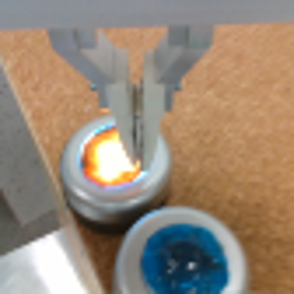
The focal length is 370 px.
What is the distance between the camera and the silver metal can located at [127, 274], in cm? About 18.2 cm.
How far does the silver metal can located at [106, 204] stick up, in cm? About 4.2 cm.
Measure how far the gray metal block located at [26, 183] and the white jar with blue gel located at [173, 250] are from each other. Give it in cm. About 140.7 cm.
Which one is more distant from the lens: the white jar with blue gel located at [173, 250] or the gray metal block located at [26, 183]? The gray metal block.
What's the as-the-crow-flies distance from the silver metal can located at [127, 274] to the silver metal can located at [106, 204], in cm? About 4.3 cm.
